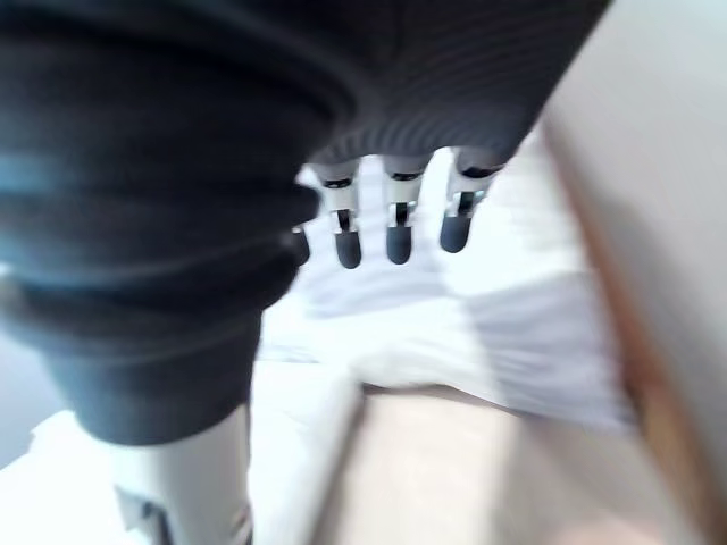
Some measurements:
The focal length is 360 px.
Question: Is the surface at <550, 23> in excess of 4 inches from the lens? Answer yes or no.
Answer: no

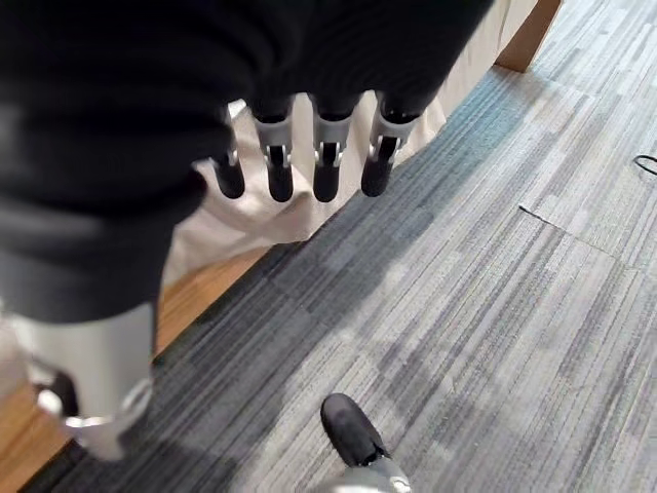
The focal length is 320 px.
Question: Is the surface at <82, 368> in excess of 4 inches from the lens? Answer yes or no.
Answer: no

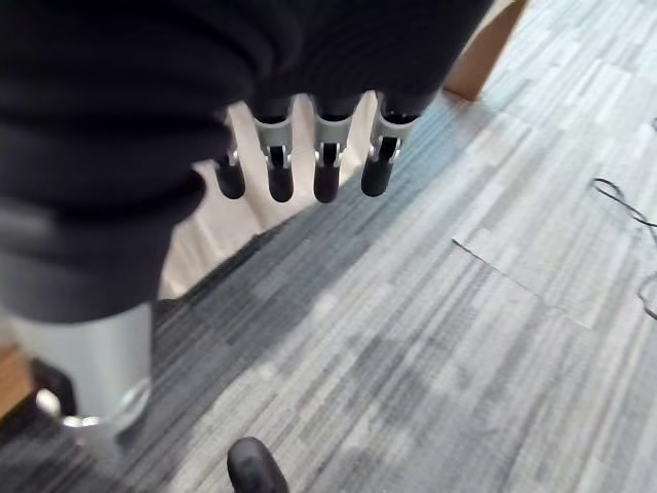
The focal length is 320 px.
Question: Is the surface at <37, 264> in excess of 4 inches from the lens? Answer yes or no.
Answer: no

